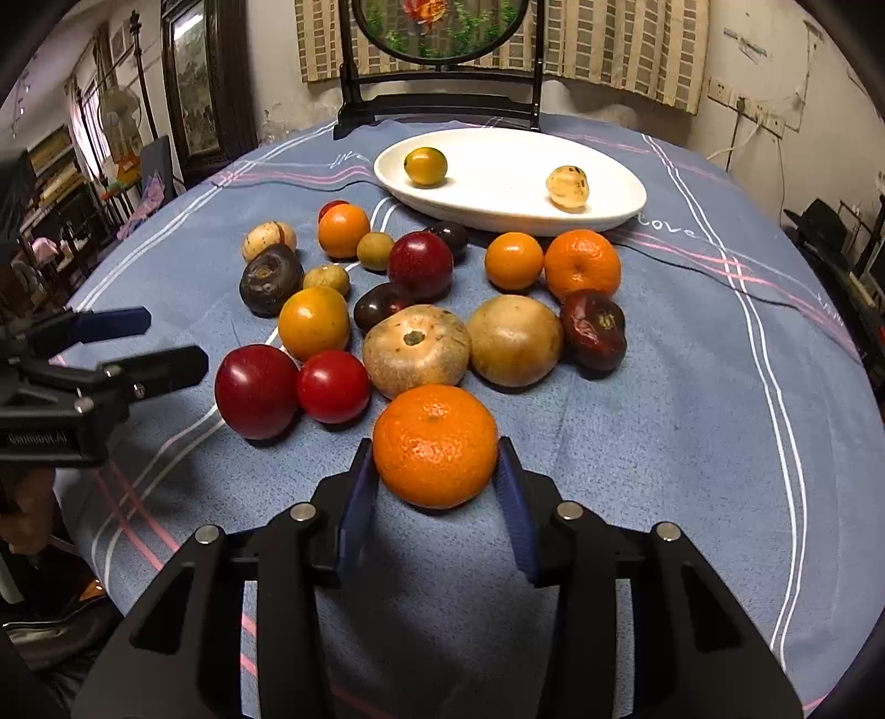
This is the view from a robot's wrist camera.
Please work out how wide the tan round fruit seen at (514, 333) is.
around 4.1 centimetres
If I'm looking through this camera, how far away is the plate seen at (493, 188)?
around 28.9 centimetres
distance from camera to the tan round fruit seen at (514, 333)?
around 13.9 centimetres
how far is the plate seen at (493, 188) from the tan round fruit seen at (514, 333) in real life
around 21.4 centimetres
